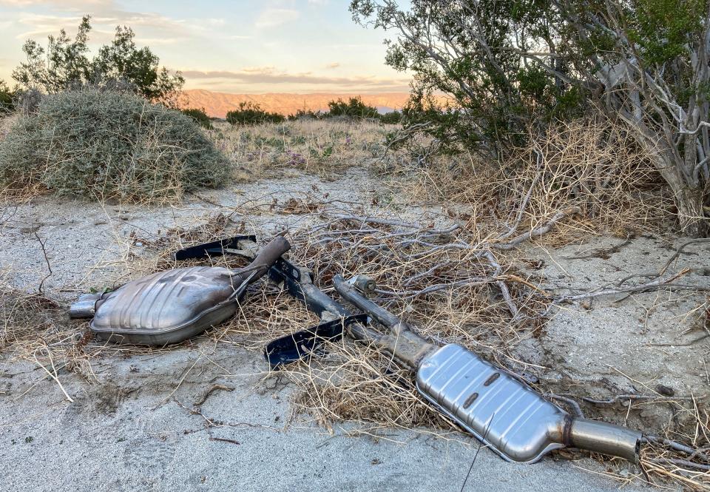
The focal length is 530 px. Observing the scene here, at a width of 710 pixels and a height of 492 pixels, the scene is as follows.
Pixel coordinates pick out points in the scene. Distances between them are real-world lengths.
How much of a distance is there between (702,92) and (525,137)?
1.71 meters

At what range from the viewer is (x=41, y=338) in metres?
2.86

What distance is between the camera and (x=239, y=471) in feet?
6.35

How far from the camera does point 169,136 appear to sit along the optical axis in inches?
243

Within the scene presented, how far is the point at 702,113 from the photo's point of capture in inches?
138

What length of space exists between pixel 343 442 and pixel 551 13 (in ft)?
12.0

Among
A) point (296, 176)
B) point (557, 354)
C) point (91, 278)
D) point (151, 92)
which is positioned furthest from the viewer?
point (151, 92)

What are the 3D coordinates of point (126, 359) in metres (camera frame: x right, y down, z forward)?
(-1.17, 0.58, 2.70)

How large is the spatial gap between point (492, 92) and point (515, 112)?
359mm

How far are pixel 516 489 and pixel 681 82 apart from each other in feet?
10.8

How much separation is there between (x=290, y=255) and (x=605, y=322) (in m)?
2.06

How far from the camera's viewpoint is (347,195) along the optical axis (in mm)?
5922

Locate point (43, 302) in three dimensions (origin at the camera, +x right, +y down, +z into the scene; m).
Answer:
(-1.98, 0.36, 3.34)

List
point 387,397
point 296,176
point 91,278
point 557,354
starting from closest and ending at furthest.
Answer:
point 387,397 < point 557,354 < point 91,278 < point 296,176

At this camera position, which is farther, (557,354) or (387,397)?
(557,354)

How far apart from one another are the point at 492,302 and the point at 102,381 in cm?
219

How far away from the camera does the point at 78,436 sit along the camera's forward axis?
2.13 meters

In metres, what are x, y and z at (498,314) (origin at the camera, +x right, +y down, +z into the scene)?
(0.84, 0.40, 3.09)

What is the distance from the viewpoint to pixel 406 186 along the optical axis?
237 inches

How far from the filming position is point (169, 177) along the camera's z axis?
5816mm

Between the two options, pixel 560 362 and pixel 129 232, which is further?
pixel 129 232

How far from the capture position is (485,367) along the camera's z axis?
2270 millimetres
